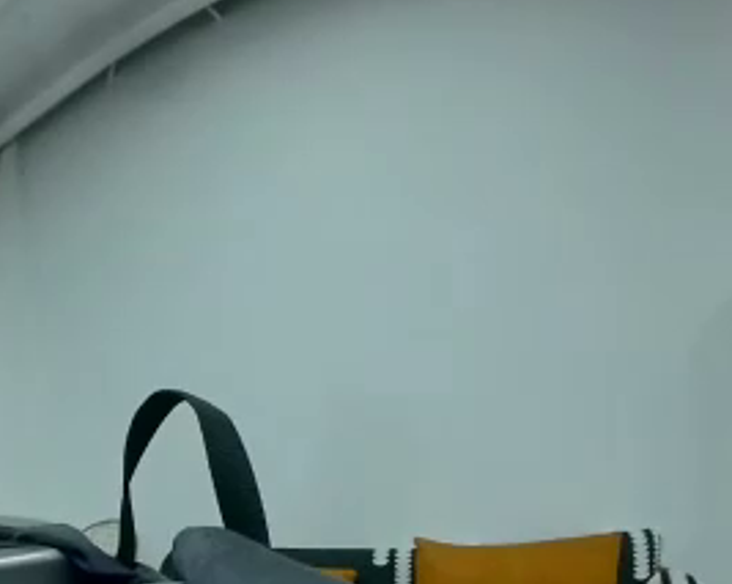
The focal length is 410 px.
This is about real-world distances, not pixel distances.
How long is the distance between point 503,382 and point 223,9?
2.037 m

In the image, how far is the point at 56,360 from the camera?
1584 millimetres

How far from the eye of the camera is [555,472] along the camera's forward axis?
1.233 meters

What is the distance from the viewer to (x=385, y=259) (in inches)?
57.28

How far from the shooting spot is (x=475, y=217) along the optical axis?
4.726 feet

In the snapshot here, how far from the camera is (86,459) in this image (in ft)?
4.726

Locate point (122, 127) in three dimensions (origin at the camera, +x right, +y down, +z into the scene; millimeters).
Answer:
(-1128, -872, 1805)

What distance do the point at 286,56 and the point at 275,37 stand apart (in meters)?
0.138

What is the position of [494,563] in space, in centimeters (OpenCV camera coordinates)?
(43.2, 77.1, 110.6)

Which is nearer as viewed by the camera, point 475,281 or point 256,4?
point 475,281

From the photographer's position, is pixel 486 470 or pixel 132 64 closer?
pixel 486 470

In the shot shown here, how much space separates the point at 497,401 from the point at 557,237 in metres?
0.551

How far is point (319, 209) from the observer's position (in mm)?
1530

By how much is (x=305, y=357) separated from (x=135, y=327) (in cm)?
76.3

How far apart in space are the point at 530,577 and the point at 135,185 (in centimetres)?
212.6

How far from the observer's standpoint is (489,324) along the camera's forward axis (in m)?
1.361

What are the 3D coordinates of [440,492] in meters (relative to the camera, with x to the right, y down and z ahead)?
(0.263, 0.617, 1.258)

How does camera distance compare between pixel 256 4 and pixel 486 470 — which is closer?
pixel 486 470

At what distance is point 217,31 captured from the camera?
1.815 metres

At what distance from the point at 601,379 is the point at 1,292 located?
2761 millimetres

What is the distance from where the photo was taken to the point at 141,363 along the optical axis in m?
1.504
